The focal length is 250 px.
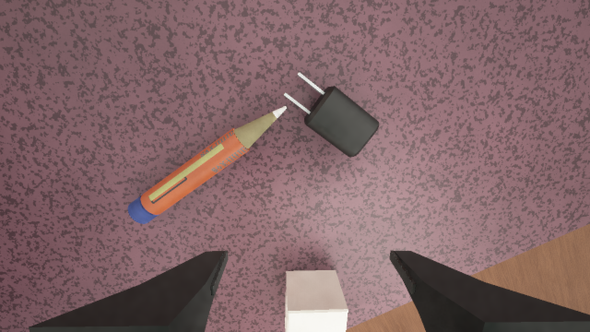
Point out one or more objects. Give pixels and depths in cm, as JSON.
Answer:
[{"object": "block", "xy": [314, 302], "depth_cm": 15.1}, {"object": "plug", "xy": [338, 119], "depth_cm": 13.2}, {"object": "marker", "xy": [199, 169], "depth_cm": 13.8}]

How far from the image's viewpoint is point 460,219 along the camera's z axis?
0.574 feet

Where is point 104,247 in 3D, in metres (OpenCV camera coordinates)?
(-0.126, 0.054, 0.164)

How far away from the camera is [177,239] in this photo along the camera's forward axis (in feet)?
0.543

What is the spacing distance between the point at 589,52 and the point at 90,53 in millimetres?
287

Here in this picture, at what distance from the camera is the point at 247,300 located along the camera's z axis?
0.599ft

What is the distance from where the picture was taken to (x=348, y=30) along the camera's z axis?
0.138 meters

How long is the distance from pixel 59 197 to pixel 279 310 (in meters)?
0.164

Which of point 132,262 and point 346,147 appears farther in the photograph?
point 132,262

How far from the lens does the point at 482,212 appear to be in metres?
0.175

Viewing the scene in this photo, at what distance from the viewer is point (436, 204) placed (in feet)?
0.560

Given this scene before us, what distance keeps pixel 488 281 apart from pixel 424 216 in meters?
1.439

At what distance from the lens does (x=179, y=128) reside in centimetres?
14.6

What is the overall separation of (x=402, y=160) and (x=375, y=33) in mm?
78

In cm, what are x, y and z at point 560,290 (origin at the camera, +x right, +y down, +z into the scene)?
(134.2, 62.6, 125.0)

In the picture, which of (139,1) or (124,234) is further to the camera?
(124,234)

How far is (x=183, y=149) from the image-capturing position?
0.150 m
